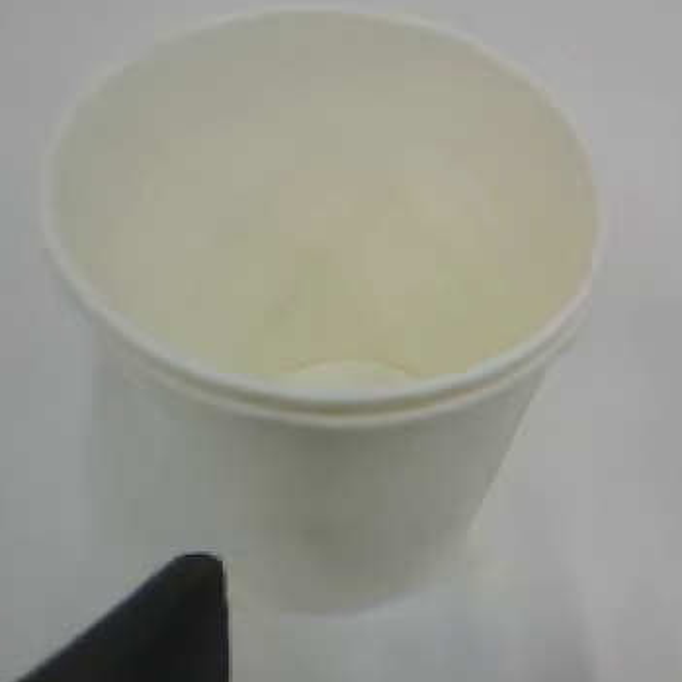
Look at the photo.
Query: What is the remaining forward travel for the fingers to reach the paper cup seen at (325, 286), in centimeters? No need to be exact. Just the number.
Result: 8
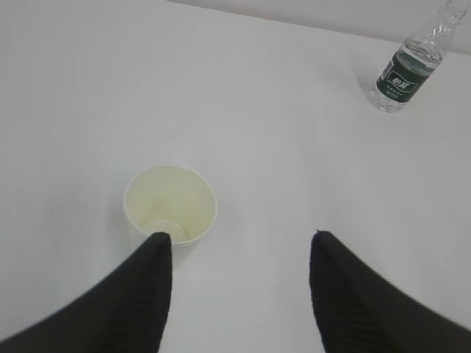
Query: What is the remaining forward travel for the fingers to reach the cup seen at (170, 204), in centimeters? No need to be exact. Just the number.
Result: 20
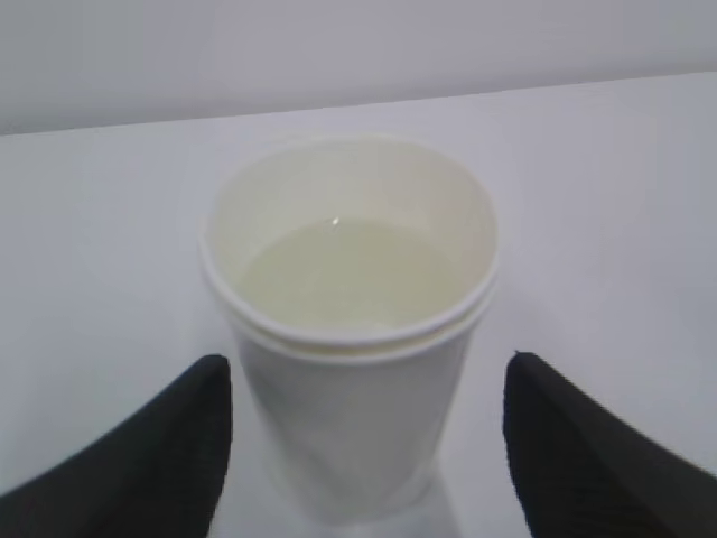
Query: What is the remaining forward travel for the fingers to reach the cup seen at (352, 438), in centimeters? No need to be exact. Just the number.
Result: 3
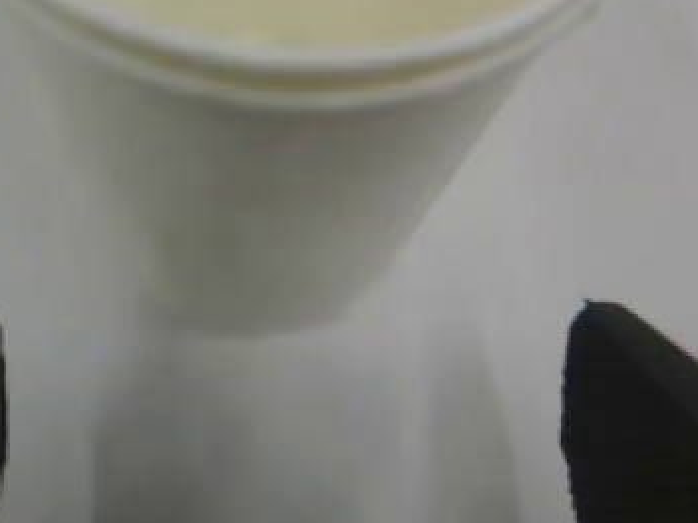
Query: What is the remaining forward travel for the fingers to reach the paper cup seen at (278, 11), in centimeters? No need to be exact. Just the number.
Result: 6
